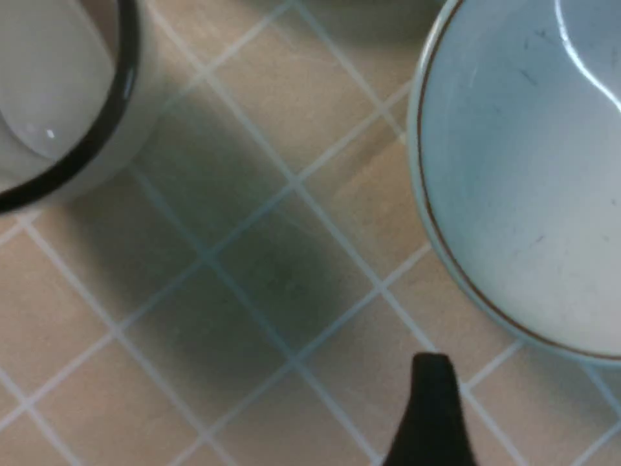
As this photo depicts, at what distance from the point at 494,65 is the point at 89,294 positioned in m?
0.157

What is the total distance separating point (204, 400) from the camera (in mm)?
210

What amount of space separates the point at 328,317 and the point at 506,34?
0.366 feet

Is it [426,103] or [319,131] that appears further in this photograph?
[319,131]

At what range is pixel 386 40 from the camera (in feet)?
0.676

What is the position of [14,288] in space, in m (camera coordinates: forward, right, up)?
(0.211, -0.100, -0.019)

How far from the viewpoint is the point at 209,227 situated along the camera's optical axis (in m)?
0.209

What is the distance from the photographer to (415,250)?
207mm

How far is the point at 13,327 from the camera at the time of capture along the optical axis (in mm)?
211

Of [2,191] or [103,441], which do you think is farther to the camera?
[103,441]

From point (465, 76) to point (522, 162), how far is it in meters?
0.038

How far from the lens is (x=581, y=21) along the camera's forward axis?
190 mm

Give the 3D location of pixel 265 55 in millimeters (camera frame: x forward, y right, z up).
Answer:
(207, -15, 61)

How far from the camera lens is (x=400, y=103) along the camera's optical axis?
20.6 cm

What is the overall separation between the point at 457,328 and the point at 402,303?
0.022 meters

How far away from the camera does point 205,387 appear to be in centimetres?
21.0

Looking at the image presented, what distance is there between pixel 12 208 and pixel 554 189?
0.162 meters

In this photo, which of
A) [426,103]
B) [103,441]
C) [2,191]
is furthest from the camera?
[103,441]

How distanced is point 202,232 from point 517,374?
0.123 metres

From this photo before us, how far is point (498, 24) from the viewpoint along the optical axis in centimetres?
18.1

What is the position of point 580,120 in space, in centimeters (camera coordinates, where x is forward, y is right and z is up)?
(19.9, 9.4, 3.9)

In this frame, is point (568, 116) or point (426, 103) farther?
point (568, 116)

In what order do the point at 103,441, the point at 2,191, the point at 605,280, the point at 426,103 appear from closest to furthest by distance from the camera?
the point at 2,191, the point at 426,103, the point at 605,280, the point at 103,441
